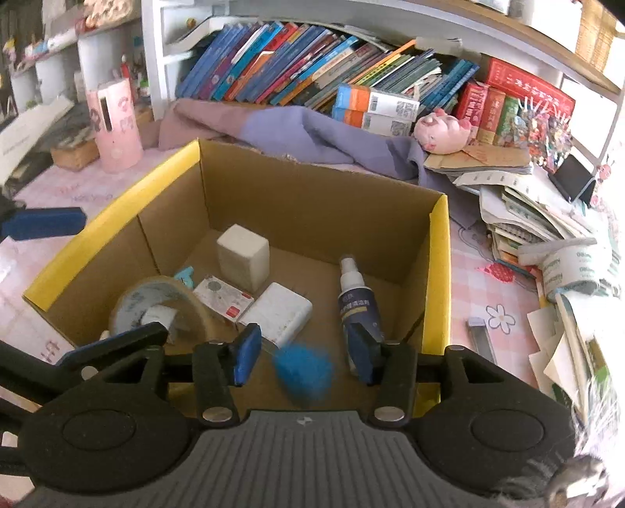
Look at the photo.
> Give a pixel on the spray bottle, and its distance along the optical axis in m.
358,301, 0.243 m
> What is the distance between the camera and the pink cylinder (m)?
Roughly 0.378 m.
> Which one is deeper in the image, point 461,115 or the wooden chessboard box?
No wooden chessboard box visible.
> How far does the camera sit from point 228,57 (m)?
Roughly 0.511 m.
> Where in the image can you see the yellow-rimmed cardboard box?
439,273
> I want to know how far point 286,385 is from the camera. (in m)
Roughly 0.213 m.
